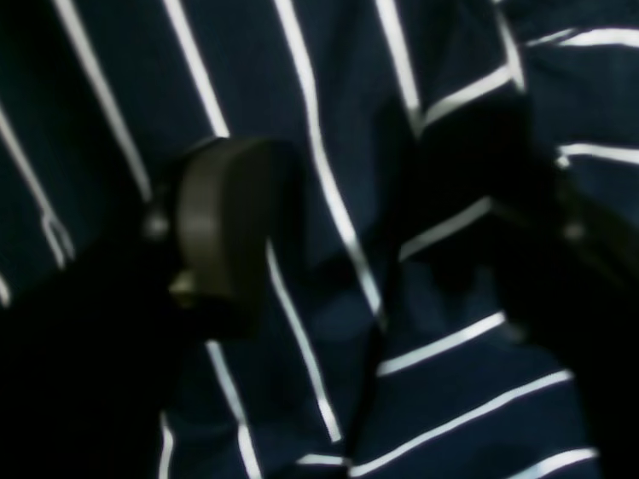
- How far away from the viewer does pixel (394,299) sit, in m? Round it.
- 0.13 meters
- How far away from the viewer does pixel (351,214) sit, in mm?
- 125 millimeters
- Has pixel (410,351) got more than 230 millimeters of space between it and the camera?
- no
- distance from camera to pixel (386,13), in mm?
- 106 millimeters
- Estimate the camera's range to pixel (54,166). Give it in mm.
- 143 millimeters
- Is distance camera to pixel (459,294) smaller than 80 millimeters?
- no
